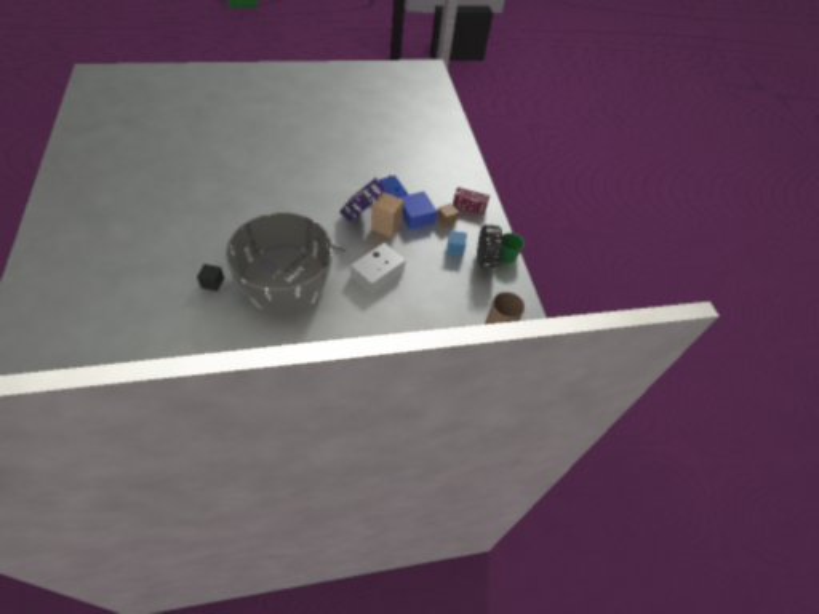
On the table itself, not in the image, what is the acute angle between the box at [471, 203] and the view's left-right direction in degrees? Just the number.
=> 16
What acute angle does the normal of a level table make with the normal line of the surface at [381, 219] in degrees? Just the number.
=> 90
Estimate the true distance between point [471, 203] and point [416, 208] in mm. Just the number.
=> 127
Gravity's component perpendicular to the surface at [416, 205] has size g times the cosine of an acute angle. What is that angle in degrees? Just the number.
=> 1
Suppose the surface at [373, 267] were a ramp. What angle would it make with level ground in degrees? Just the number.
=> 0
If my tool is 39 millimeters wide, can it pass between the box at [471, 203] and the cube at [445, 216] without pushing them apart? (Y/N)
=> N
